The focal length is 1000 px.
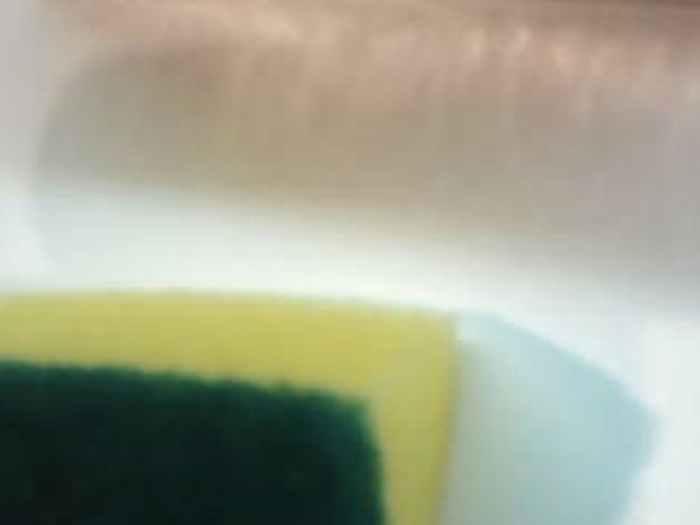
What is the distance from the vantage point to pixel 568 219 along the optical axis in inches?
3.57

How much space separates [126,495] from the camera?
0.081 meters

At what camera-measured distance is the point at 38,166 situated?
0.422 feet

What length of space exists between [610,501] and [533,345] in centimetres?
1.5

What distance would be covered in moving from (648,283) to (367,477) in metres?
0.030

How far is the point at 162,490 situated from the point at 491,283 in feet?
0.117

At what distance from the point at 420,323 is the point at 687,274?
0.080ft

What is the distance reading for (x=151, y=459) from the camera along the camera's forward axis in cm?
8.0

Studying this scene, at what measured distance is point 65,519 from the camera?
82mm

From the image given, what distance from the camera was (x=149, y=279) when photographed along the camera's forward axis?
0.117m

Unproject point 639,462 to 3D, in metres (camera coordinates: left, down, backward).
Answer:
(-0.025, 0.017, -0.085)

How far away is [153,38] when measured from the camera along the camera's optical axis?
0.396 ft

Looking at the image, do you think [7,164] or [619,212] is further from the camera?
[7,164]

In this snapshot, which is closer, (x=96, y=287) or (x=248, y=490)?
(x=248, y=490)

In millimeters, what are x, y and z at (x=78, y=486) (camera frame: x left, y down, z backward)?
(22, 18, -81)

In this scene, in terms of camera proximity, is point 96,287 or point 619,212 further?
point 96,287

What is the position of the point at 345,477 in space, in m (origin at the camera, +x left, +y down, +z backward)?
(0.000, 0.017, -0.077)

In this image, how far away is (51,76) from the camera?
0.129 meters

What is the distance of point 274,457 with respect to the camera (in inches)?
3.05

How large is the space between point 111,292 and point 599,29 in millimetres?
61
